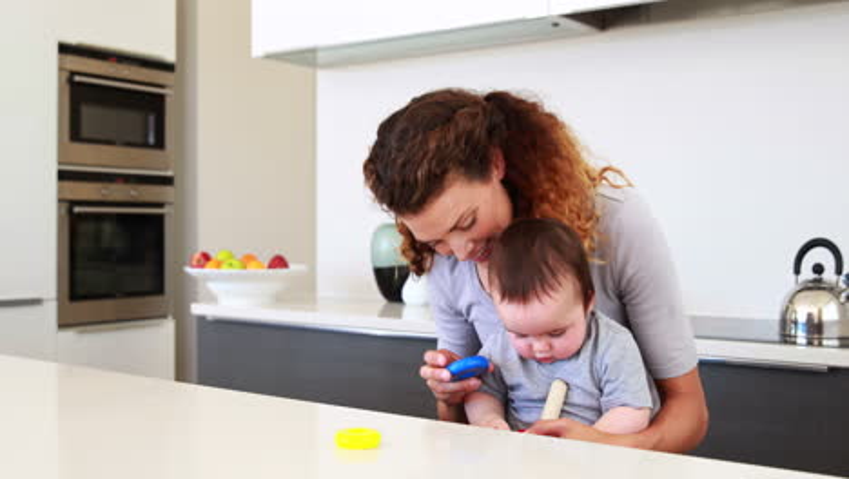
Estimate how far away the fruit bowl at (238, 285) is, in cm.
295.1
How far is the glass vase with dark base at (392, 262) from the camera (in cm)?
300.0
